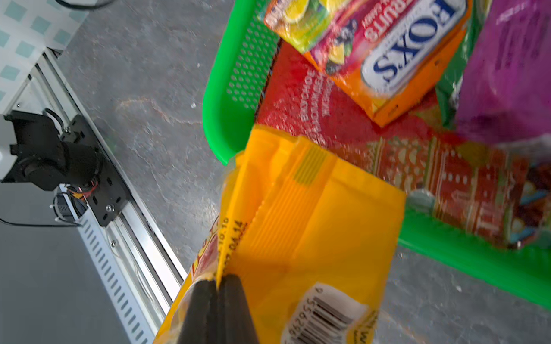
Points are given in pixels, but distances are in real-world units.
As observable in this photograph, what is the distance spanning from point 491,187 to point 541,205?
26mm

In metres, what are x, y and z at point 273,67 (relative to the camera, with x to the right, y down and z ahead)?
(-0.004, -0.116, 0.340)

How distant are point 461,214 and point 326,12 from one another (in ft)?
0.62

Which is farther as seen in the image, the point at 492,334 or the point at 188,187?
the point at 188,187

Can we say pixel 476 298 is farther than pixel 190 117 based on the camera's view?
No

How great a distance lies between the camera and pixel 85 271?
425 mm

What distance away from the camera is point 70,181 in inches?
15.15

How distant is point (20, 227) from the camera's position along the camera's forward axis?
477 millimetres

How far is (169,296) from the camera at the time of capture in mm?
384

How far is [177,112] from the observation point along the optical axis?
0.41 meters

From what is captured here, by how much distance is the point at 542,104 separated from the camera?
18.2cm

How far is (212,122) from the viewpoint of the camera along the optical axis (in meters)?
0.28

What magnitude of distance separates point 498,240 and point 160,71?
1.404ft

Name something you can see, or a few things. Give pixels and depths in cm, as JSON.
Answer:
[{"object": "yellow-orange bag", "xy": [314, 209], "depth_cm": 10.4}, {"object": "red bag", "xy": [301, 102], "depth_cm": 30.3}]

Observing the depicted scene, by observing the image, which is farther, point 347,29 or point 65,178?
point 65,178

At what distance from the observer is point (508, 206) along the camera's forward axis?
9.56 inches

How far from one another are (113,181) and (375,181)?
1.388 ft

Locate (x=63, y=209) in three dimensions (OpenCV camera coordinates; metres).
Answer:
(-0.370, 0.064, 0.450)
